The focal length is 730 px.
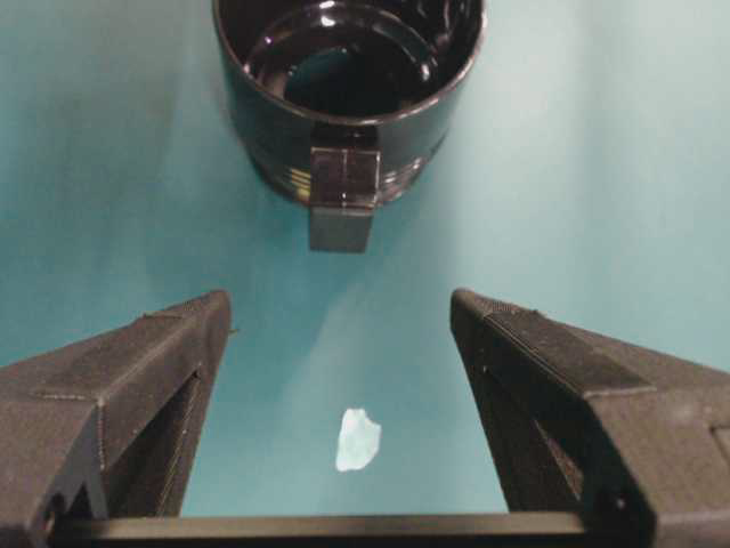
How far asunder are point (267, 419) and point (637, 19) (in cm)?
19.5

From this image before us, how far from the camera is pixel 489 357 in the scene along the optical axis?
0.14 metres

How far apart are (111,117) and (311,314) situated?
0.305ft

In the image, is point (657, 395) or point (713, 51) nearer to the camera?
point (657, 395)

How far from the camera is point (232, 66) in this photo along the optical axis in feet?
0.57

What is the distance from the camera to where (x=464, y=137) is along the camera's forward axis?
0.799ft

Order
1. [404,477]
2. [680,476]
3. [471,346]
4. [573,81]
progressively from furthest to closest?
[573,81]
[404,477]
[471,346]
[680,476]

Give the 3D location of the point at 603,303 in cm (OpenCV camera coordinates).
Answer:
(8.0, 1.1, 22.9)

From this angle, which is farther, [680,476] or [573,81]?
[573,81]

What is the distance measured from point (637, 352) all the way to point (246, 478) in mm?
124

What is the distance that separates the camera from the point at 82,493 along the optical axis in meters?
0.09

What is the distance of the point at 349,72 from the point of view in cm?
22.9

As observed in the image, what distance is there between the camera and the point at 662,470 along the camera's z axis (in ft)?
0.28

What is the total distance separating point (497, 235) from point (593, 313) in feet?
0.13

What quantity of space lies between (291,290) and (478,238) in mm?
62

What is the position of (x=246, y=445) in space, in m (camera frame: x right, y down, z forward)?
(-0.030, 0.050, 0.206)

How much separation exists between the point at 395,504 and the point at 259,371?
2.13 inches

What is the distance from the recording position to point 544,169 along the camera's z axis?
242 mm

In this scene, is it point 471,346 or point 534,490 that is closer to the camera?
point 534,490

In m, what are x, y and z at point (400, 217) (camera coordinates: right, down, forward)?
(0.016, -0.017, 0.233)

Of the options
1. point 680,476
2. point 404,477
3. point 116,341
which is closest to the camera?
point 680,476

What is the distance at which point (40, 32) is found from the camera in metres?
0.24

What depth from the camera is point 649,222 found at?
9.40 inches
